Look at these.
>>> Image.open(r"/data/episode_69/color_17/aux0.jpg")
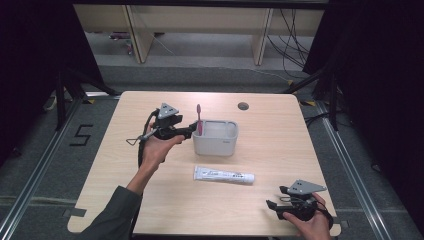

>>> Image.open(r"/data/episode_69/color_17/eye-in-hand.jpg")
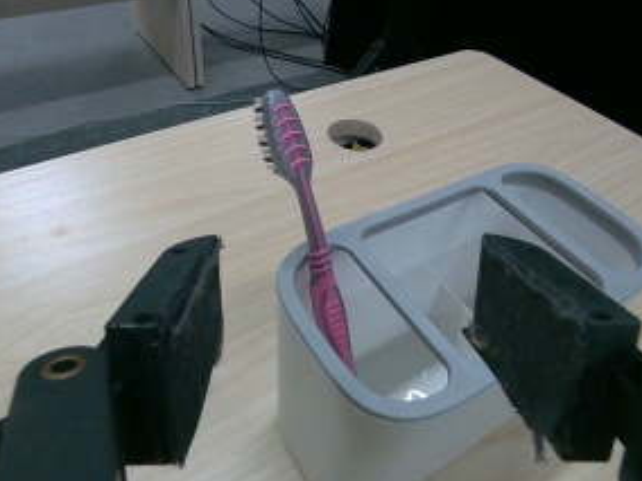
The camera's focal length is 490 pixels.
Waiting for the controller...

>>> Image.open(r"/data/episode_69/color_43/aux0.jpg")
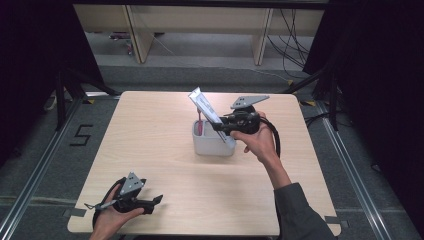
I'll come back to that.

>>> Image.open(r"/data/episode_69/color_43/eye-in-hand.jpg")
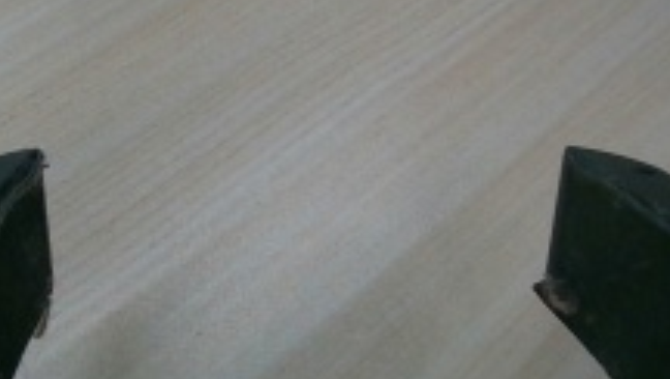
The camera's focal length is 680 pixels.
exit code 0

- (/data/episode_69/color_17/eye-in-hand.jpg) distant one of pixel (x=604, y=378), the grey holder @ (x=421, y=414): the grey holder @ (x=421, y=414)
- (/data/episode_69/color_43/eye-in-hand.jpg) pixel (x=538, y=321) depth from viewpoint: 13 cm
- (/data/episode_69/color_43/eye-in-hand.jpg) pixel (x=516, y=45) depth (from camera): 16 cm
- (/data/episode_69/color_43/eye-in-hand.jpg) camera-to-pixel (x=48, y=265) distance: 10 cm
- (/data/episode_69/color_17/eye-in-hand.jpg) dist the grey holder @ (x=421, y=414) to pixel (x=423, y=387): 13 cm
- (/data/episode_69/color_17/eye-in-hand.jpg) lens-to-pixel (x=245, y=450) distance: 24 cm
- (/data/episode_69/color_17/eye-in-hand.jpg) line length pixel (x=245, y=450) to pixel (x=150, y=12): 186 cm
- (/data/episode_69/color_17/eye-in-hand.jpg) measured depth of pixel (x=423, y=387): 27 cm
